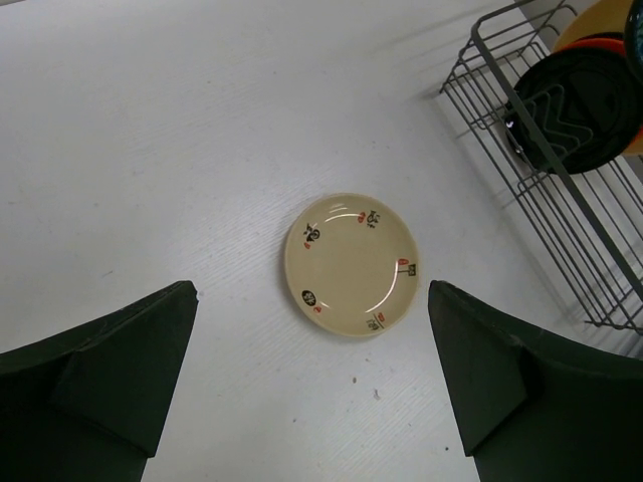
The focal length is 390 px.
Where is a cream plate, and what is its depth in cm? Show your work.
Pixel: (352, 251)
Edge pixels: (351, 194), (351, 335)
Apparent size = 335 − 194 = 141 px
True size ≈ 15.0 cm
Depth = focal length × true size / apparent size = 390 × 15.0 / 141 = 41.5 cm
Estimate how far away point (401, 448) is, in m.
0.393
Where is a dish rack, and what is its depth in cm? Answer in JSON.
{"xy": [586, 211], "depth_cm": 41.1}
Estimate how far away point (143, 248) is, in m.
0.360
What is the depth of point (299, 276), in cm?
39.6
